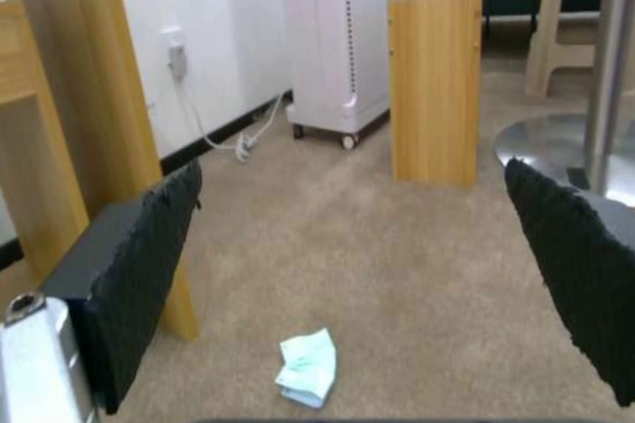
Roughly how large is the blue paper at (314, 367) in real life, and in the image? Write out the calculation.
Real span: about 9.4 cm
Endpoints: (283, 363), (336, 370)
Apparent span = sqrt((336 - 283)^2 + (370 - 363)^2) = 53 px
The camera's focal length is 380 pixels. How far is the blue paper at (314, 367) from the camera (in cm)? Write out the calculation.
Distance = focal length * real span / apparent span = 380 * 9.4 / 53 = 67.4 cm
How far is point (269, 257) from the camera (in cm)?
93.1
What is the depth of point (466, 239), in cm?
89.0
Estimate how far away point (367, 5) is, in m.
1.291
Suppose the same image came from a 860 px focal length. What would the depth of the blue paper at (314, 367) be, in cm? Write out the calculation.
Distance = focal length * real span / apparent span = 860 * 9.4 / 53 = 152.5 cm
